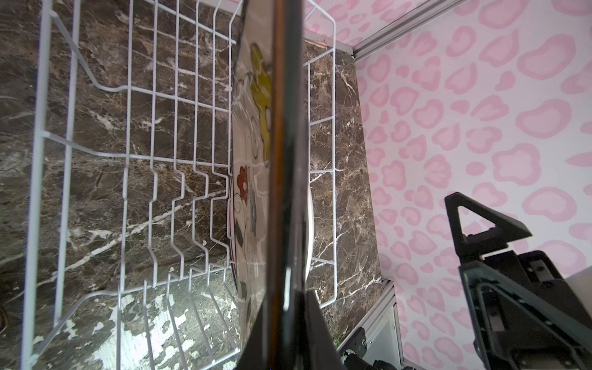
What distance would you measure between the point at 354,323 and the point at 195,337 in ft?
1.436

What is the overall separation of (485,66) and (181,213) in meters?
0.693

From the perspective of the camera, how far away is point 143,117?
27.5 centimetres

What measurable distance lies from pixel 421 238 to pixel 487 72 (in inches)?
17.14

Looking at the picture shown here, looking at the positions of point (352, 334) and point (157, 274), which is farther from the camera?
point (352, 334)

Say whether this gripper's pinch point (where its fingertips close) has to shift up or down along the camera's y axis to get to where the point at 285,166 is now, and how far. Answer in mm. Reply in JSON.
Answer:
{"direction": "up", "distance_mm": 56}

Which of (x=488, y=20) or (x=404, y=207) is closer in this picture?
(x=488, y=20)

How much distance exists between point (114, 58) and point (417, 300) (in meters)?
0.925

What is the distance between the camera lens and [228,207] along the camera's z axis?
1.131 ft

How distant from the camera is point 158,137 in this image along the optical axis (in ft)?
0.936

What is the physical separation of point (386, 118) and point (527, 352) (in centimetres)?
61.0

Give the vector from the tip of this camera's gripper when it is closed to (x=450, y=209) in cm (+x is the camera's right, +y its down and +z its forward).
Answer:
(17.8, -2.5, 13.4)

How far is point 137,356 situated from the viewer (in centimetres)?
26.3

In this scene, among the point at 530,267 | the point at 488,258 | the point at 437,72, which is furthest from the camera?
the point at 437,72

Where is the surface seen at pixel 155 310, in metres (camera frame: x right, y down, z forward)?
(-0.179, 0.159, 0.277)

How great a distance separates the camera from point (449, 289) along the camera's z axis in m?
0.614

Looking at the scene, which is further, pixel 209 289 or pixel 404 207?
pixel 404 207

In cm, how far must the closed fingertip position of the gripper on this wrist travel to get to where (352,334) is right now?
59.6

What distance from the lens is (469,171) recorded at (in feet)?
1.743

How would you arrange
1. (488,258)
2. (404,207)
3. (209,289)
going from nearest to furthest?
(488,258) < (209,289) < (404,207)

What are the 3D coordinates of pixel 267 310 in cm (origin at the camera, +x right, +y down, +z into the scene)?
(-0.7, 3.8, 6.7)

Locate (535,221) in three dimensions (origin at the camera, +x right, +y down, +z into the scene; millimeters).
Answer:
(553, 77, 464)

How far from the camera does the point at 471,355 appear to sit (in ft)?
1.967

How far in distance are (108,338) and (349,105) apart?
25.28 inches

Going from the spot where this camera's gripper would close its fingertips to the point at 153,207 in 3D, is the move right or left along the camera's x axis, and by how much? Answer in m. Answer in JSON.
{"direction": "left", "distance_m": 0.183}

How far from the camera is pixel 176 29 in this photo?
0.993 ft

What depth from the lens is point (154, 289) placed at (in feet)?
0.912
